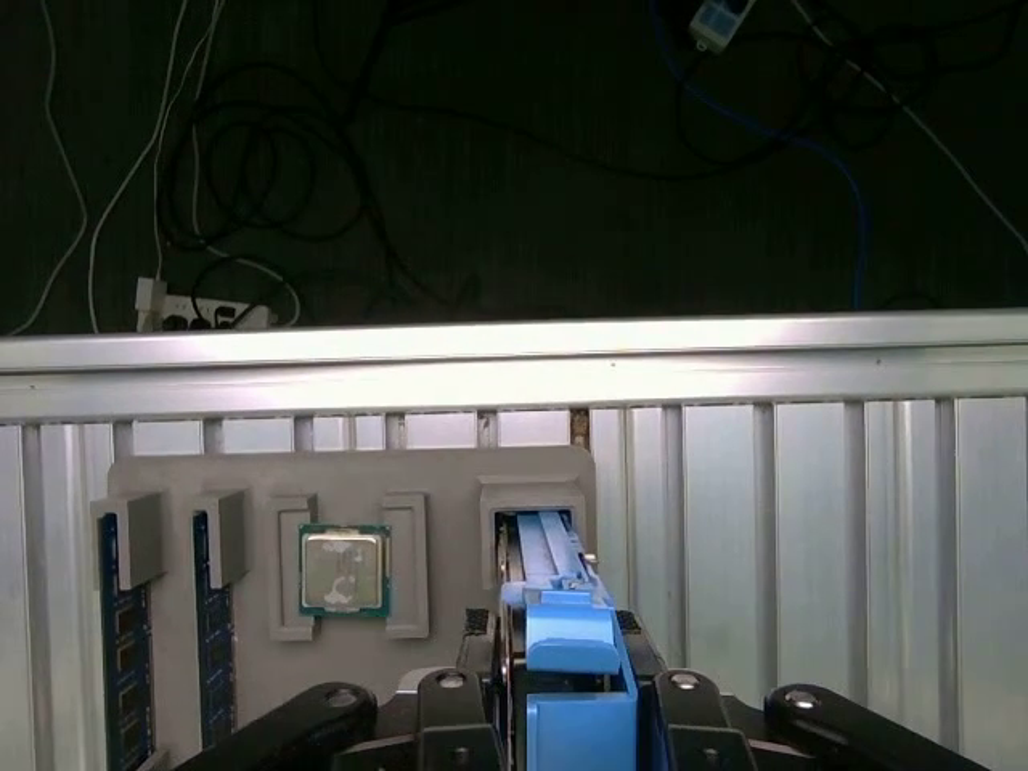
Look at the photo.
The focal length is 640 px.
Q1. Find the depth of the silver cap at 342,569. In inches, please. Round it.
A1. Maybe 10 in.

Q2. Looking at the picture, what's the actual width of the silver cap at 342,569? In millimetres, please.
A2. About 36 mm across.

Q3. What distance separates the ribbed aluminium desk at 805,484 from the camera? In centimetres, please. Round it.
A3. 28 cm from the camera.

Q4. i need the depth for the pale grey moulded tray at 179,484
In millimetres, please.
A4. The depth is 267 mm.

